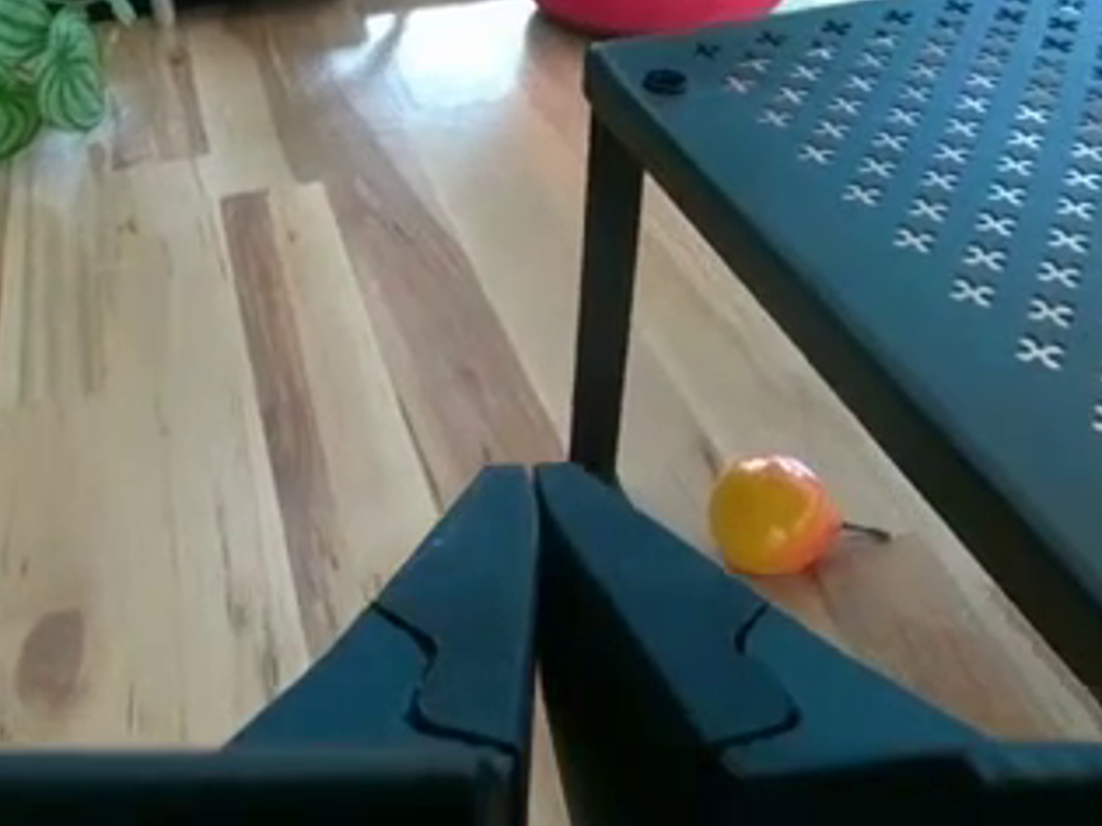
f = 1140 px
Is the orange fruit at (778, 523) narrow enough for fingers limited to a 0.02 metres opening?
no
To be centred horizontally in the shot, must the orange fruit at (778, 523) move to the right or to the left?
left
